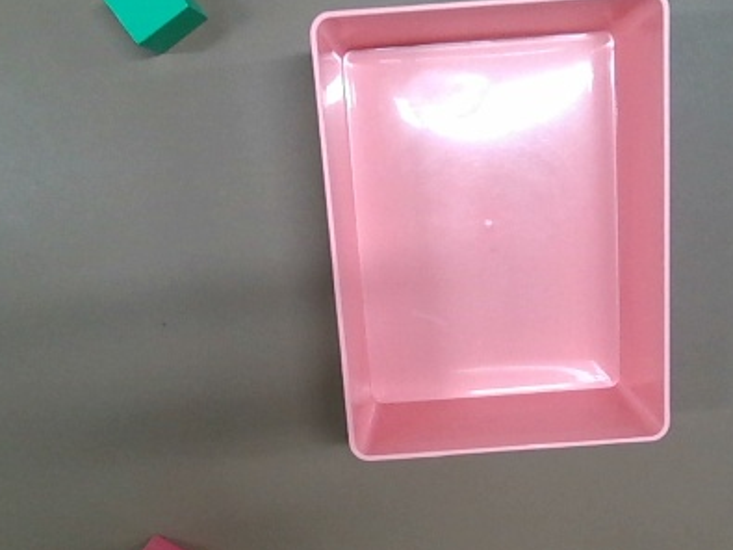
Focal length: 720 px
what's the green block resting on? It's resting on the plain grey surface.
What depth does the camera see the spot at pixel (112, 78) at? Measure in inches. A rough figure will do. 24 inches
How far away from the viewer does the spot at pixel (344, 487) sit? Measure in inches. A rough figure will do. 26 inches
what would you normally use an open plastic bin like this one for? It's normally used for holding or sorting small items.
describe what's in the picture An empty pink plastic bin sits on a grey surface, with a green block partly in view at the top left and a bit of a pinkish-red object at the bottom edge.
